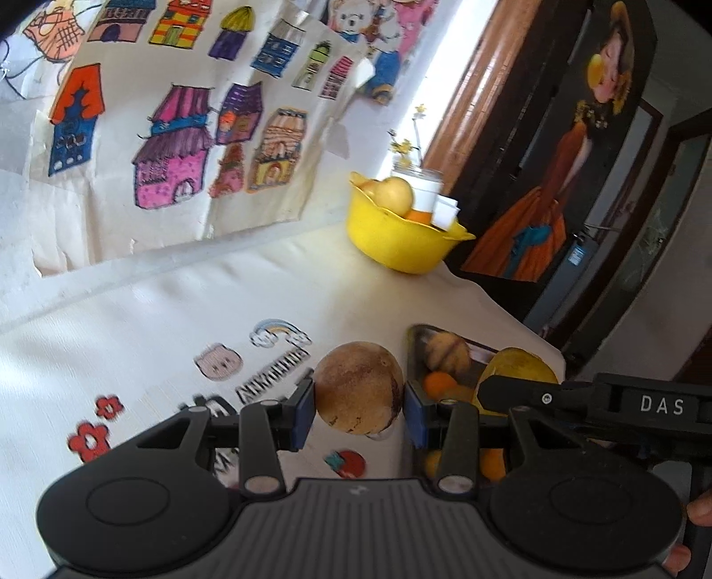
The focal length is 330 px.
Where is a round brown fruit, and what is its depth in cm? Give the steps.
Position in the image: (358, 386)
Edges: (359, 341), (359, 434)
Apparent size = 434 - 341 = 93 px
Real size: about 4.2 cm
Distance from the camera = focal length * real size / apparent size = 330 * 4.2 / 93 = 14.9 cm
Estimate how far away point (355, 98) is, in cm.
39.7
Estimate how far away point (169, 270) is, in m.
0.297
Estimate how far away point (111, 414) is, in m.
0.164
